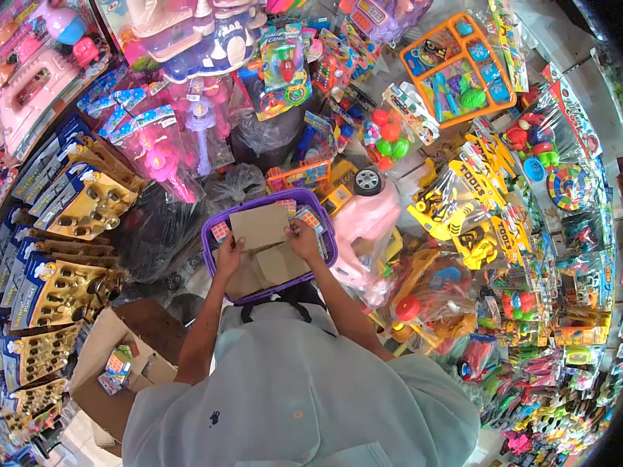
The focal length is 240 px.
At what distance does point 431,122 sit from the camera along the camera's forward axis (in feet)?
1.883

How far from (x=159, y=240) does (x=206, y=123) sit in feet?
2.269

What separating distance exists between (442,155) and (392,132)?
258 millimetres

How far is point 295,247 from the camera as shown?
0.657m

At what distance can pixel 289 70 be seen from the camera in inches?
19.56

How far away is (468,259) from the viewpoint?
82.4 centimetres

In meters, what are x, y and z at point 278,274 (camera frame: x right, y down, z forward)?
(-0.096, 0.123, 0.704)

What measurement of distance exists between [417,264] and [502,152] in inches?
32.24

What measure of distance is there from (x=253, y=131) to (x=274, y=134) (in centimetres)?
9.1

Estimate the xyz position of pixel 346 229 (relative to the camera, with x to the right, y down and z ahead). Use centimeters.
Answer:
(16.4, -1.8, 112.5)

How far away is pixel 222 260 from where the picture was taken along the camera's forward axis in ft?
2.004

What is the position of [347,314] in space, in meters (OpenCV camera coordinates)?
(0.085, 0.185, 0.525)

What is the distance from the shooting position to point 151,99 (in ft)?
1.293

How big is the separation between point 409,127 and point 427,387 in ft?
2.207

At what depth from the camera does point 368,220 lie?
1135 mm

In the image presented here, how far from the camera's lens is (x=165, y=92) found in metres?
0.402

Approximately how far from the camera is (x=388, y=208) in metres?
1.136

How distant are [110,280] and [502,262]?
4.961 feet
